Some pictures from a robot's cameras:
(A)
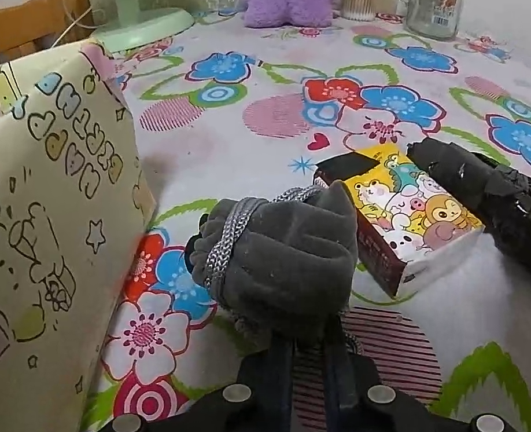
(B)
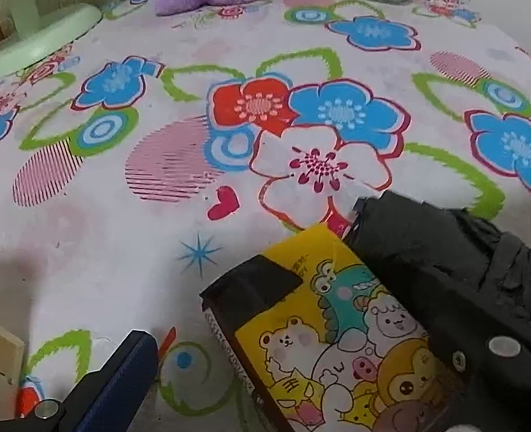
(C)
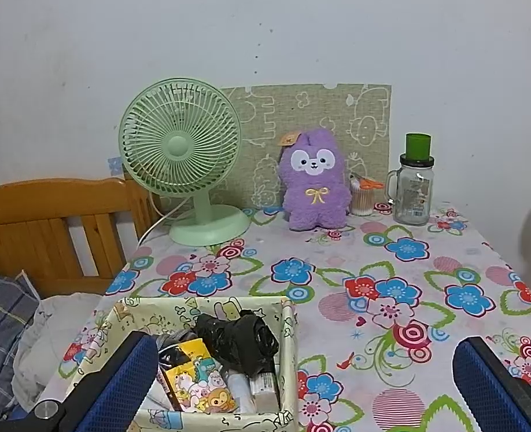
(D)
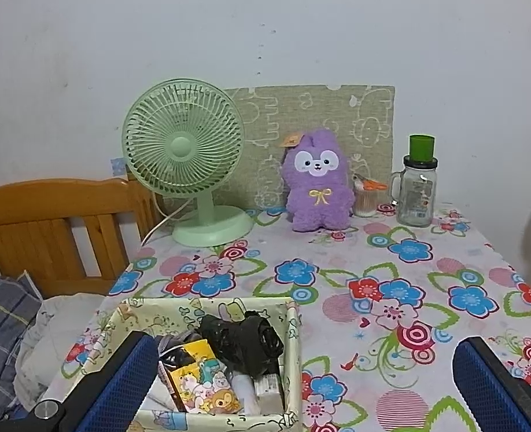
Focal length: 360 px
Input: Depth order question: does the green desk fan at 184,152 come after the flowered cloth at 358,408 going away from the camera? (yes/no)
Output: Yes
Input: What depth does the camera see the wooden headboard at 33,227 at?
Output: 88 cm
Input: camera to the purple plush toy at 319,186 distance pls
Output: 70 cm
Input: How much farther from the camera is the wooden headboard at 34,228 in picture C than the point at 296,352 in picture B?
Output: 79 cm
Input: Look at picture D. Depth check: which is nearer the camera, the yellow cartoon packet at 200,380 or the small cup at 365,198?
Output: The yellow cartoon packet
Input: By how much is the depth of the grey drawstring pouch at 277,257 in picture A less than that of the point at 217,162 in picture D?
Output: 50 cm
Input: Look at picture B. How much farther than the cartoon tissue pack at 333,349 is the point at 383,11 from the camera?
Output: 23 cm
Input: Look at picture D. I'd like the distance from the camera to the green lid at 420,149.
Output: 65 cm
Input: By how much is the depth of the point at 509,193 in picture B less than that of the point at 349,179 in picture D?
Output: 67 cm
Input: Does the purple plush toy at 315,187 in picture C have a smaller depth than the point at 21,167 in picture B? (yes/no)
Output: No
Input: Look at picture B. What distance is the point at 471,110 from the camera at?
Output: 20 cm
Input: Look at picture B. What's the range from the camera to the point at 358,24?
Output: 29 cm
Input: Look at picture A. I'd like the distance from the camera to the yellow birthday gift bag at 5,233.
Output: 8 cm
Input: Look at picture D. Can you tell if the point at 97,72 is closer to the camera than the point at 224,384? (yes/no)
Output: No
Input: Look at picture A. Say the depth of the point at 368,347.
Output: 13 cm
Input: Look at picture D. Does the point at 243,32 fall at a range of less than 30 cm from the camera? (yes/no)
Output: No
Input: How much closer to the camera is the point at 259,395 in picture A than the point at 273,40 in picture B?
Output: 19 cm
